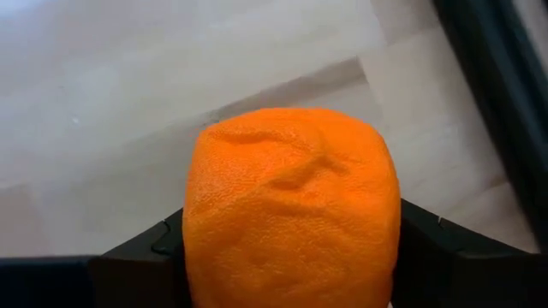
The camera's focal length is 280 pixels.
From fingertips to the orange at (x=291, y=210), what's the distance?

42 millimeters

